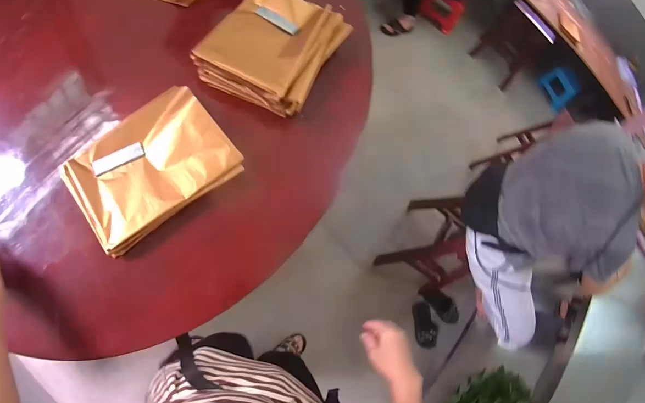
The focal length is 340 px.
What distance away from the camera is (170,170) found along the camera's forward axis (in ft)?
1.607

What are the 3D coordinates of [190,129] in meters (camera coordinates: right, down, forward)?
(-0.211, -0.112, 0.503)

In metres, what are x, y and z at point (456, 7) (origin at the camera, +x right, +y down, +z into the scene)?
(0.967, -1.293, 1.929)

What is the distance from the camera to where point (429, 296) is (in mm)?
1428

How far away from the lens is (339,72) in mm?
633

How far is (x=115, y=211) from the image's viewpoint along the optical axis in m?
0.440

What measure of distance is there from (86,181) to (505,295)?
108.6 centimetres

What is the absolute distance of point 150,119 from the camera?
49.9 cm

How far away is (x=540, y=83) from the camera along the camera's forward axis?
1.996m

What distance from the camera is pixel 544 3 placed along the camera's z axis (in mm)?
1618

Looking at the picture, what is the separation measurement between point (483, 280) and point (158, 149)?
947 mm

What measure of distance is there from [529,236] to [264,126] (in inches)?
28.35

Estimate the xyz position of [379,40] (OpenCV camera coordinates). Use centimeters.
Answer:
(32.0, -84.4, 164.8)

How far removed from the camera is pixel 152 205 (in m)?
0.458

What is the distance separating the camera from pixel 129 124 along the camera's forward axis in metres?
0.483

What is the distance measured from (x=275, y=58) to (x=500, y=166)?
76.6cm
